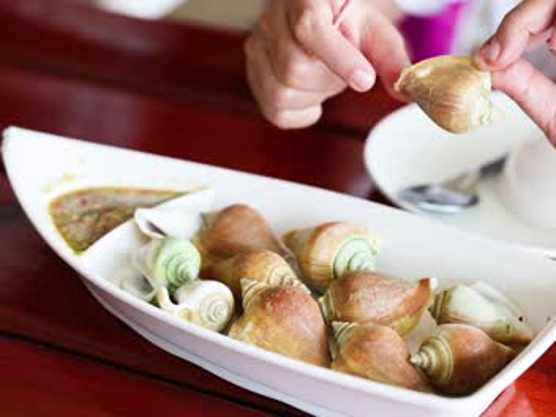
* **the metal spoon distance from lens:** 38.6 inches
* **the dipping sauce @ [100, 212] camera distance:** 34.2 inches
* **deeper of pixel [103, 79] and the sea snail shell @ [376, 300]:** pixel [103, 79]
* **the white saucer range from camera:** 37.9 inches
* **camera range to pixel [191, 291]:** 30.4 inches
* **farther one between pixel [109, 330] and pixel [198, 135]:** pixel [198, 135]
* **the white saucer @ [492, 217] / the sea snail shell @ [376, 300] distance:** 8.3 inches
